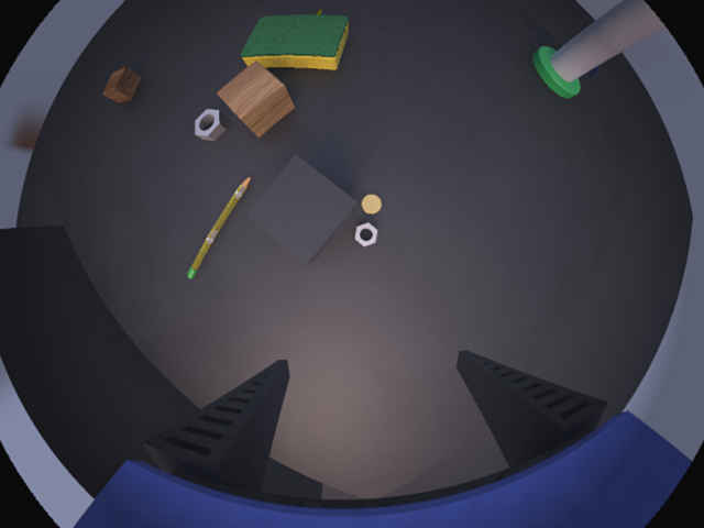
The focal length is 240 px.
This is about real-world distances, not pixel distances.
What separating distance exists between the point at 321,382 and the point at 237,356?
4.05 inches

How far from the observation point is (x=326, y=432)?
26.2 cm

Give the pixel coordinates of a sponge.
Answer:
[297,41]

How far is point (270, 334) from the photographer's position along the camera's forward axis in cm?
24.6

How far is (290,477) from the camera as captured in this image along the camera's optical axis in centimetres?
40.5

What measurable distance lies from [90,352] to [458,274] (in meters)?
0.676

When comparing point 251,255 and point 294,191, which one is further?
point 251,255

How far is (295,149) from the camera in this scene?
0.732 ft

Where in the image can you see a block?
[256, 98]

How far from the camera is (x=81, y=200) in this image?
22.5 cm

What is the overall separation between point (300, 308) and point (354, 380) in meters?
0.101

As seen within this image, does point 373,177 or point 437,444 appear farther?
point 437,444

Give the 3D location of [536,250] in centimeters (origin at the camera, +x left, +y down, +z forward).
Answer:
(-21.9, -1.6, 23.4)

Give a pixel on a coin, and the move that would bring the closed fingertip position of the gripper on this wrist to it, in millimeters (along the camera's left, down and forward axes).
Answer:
(371, 204), offset (-8, -100, 132)

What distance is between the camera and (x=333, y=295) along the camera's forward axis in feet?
0.788

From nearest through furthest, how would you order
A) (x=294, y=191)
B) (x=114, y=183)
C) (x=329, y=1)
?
1. (x=294, y=191)
2. (x=329, y=1)
3. (x=114, y=183)

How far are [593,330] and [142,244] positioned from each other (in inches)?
96.38

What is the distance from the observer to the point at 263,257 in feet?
0.774

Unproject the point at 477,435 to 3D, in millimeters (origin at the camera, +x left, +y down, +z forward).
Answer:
(-904, 1227, 1292)

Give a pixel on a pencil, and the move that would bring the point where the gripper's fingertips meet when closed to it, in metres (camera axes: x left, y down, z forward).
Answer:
(218,227), offset (0.148, -0.081, 0.130)

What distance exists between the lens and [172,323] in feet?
0.807

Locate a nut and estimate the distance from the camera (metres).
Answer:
[373, 234], 0.223 metres
